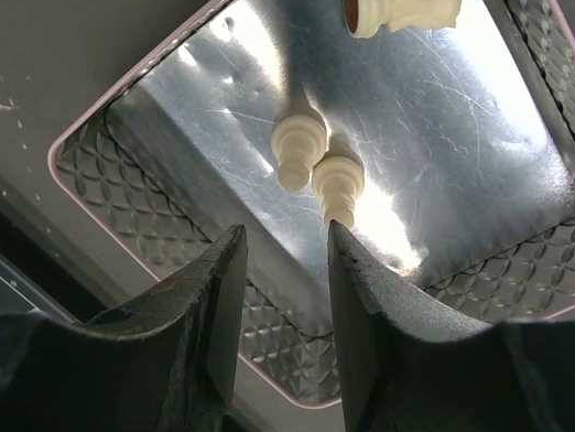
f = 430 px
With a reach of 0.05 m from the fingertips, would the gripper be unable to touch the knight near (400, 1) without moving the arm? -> Yes
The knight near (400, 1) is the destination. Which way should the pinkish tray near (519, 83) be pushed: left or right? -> Left
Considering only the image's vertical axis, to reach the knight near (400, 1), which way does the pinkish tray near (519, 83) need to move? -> Up
